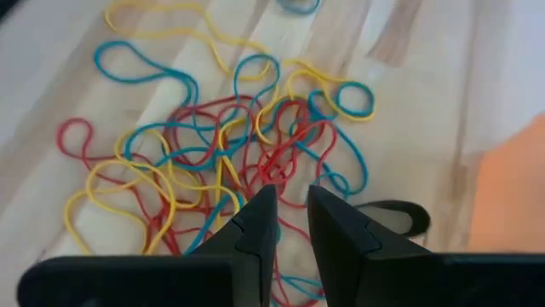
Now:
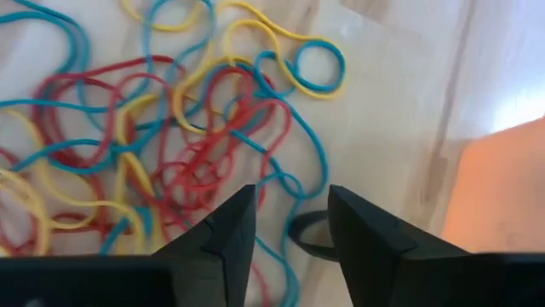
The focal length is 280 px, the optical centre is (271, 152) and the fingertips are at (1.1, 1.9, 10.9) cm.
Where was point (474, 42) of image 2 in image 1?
[478, 76]
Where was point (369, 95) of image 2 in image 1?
[395, 119]
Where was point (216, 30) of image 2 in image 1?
[281, 78]
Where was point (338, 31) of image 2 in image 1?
[367, 75]
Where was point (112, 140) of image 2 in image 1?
[215, 147]
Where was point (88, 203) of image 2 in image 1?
[203, 188]
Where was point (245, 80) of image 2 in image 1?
[302, 109]
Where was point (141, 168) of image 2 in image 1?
[233, 167]
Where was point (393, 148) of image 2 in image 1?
[420, 157]
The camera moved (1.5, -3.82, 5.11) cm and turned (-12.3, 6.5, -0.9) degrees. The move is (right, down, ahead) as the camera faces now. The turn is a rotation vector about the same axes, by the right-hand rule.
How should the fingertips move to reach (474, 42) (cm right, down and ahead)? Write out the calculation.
Same point in image 1: (478, 76)
Lens distortion: small
Without the rotation = (478, 76) rotated by (12.3, -6.5, 0.9) degrees = (448, 18)
Parallax in x = 448 − 474 = -26 px
Pixels from centre = 448 − 271 = 177 px
Depth = (focal length × move right − pixels from centre × move ahead) / parallax = (280 × 1.5 − 177 × 5.11) / (-26) = (420 − 904.47) / (-26) = -484.47 / (-26) = 18.6 cm
Right of the camera ≈ 13.8 cm
Down from the camera ≈ -7.4 cm
Offset = (right, down, depth) − fingertips = (13.8, -7.4, 18.6) − (1.1, 1.9, 10.9) = (12.7, -9.3, 7.7) cm
If I closed now, would that point be between the fingertips? no
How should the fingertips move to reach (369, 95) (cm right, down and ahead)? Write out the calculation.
Same point in image 1: (395, 119)
Lens distortion: small
Without the rotation = (395, 119) rotated by (12.3, -6.5, 0.9) degrees = (364, 60)
Parallax in y = 60 − 95 = -35 px
Pixels from centre = 60 − 152 = -92 px
Depth = (focal length × move down − pixels from centre × move ahead) / parallax = (280 × (-3.82) − (-92) × 5.11) / (-35) = (-1069.6 − (-470.12)) / (-35) = -599.48 / (-35) = 17.1 cm
Right of the camera = (x − centre x) × depth / focal length = (369 − 271) × 17.1 / 280 = 6.0 cm
Down from the camera = (y − centre y) × depth / focal length = (95 − 152) × 17.1 / 280 = -3.5 cm
Offset = (right, down, depth) − fingertips = (6.0, -3.5, 17.1) − (1.1, 1.9, 10.9) = (4.9, -5.4, 6.2) cm
If I closed now, would that point be between the fingertips? no
